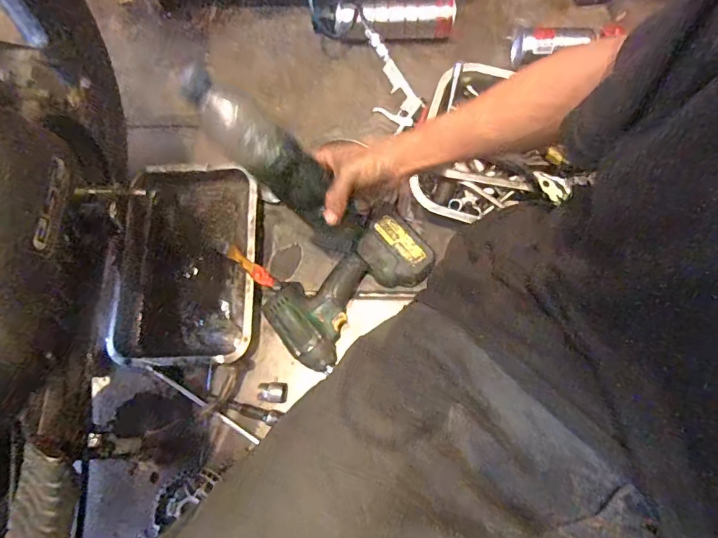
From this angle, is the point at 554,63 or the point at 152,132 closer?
the point at 554,63

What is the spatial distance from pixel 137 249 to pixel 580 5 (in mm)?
935

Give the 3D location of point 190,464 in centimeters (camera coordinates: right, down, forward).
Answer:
(-24.4, 28.4, 65.4)

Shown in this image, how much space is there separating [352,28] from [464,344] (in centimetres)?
68.9

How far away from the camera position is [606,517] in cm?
29.8

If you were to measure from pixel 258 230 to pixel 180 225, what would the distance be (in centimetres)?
14.1

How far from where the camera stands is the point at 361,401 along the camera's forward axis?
277 mm

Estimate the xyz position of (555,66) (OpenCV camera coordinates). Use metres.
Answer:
(0.170, -0.175, 0.389)

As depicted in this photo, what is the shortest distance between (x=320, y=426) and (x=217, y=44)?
82.9 centimetres

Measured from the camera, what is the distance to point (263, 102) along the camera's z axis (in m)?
0.800

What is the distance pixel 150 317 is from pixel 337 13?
61.6 centimetres

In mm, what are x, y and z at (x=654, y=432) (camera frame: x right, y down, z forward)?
(187, 104, 286)

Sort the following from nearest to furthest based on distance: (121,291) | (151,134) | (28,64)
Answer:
(28,64) < (121,291) < (151,134)

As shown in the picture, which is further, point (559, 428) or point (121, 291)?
point (121, 291)

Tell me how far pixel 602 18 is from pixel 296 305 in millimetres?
812

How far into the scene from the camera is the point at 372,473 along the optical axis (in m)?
0.250

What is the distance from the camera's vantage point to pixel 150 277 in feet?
2.372

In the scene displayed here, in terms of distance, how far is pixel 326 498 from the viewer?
0.237 m

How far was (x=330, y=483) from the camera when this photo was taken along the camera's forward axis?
243 mm

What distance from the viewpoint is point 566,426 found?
30.5 cm

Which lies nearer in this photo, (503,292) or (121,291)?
(503,292)

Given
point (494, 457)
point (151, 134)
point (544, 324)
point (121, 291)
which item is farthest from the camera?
point (151, 134)

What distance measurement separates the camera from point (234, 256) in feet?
2.239
